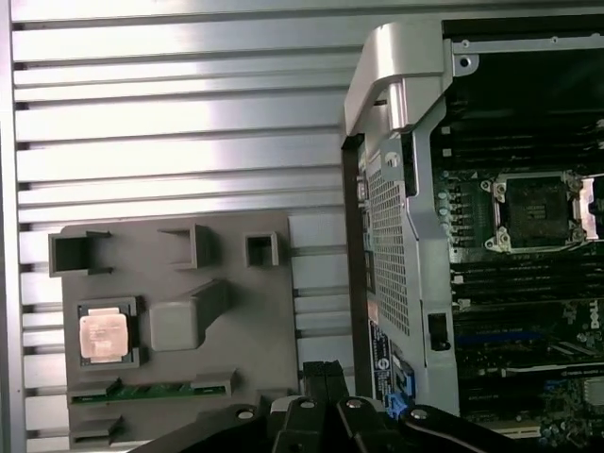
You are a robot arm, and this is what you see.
farther from lens, the spot at pixel (163, 47) or the spot at pixel (395, 66): the spot at pixel (163, 47)
deeper object, the spot at pixel (379, 276) vs the spot at pixel (140, 254): the spot at pixel (140, 254)
which nearer the spot at pixel (579, 339) vs the spot at pixel (521, 370): the spot at pixel (521, 370)
